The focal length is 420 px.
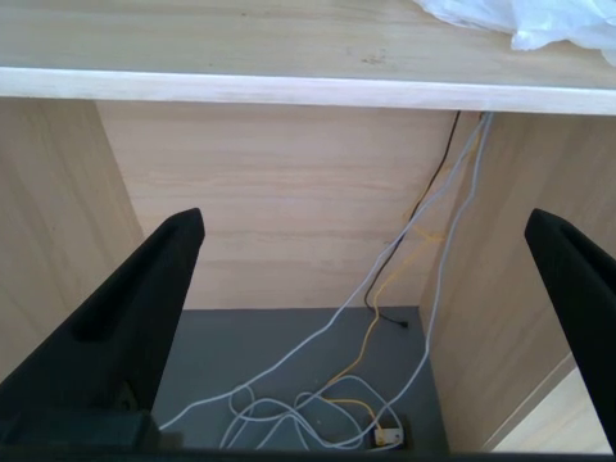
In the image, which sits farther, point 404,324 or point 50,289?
point 404,324

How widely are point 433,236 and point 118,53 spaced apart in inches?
34.76

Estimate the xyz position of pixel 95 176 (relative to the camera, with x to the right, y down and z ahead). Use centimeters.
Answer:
(-39.6, -10.0, 81.8)

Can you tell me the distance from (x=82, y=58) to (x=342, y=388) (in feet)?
3.30

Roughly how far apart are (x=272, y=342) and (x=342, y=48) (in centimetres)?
99.7

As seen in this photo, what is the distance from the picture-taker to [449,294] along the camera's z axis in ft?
3.31

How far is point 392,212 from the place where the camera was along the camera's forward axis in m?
1.00

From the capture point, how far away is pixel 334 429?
1054 millimetres

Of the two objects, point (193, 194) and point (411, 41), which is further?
point (193, 194)

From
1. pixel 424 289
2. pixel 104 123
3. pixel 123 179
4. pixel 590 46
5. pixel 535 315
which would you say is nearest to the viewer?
pixel 590 46

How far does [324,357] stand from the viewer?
1163mm

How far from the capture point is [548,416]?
68.4cm

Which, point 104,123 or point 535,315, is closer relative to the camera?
point 535,315

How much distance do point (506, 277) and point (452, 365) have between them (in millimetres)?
353

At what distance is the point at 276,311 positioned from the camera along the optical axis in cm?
124.4

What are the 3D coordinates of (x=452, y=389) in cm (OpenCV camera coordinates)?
(34.9, 38.8, 101.0)

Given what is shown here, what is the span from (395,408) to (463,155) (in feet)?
2.18

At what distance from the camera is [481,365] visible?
852 millimetres

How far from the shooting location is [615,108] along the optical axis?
0.29m

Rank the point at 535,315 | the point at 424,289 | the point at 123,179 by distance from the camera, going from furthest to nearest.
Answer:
1. the point at 424,289
2. the point at 123,179
3. the point at 535,315

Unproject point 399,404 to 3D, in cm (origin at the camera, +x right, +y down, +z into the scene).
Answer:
(23.8, 45.8, 109.2)

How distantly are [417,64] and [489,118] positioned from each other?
56.1 cm

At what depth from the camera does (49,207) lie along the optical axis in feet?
2.21
